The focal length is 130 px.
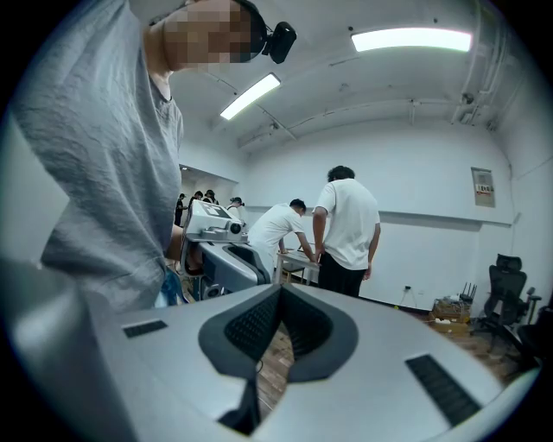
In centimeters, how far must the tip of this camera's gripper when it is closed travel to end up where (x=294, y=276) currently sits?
282.3

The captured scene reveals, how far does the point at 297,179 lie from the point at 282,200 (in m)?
0.570

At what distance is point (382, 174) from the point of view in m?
1.622

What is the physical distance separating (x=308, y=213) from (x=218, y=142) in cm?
288.3

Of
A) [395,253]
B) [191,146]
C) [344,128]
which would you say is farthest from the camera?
[191,146]

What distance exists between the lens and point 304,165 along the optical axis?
2473 millimetres

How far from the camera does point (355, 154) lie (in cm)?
186.5

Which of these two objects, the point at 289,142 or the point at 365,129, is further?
the point at 289,142

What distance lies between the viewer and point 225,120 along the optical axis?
228.7 cm

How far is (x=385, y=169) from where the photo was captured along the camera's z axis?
158.3 cm

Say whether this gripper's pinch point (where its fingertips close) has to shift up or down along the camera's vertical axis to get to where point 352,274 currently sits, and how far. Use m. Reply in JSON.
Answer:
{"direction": "down", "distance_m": 0.364}

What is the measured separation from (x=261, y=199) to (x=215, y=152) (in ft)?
5.652

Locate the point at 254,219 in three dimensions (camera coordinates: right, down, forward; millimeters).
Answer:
(-713, 3, 3412)

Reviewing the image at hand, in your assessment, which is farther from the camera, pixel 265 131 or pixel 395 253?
pixel 265 131

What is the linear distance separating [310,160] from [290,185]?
2.120 feet

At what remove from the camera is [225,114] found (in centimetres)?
171.7

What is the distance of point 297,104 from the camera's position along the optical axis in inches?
74.05

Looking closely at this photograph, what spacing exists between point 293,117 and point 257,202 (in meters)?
2.116

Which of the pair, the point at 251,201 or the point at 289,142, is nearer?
the point at 289,142

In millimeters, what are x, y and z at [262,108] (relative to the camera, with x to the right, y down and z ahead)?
(-326, -1900, 1812)

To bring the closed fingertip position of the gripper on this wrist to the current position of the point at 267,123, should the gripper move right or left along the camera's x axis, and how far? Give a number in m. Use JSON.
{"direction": "left", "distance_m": 0.303}

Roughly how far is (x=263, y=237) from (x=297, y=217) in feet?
1.274

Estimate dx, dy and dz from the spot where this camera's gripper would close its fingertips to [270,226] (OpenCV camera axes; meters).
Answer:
(-0.099, 0.013, 1.111)

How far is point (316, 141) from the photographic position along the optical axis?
2305 millimetres

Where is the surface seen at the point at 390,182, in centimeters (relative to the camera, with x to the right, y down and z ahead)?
(160.2, -54.7, 155.6)

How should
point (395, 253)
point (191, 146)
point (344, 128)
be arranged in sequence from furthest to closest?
point (191, 146) → point (344, 128) → point (395, 253)

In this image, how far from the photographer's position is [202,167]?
2760 millimetres
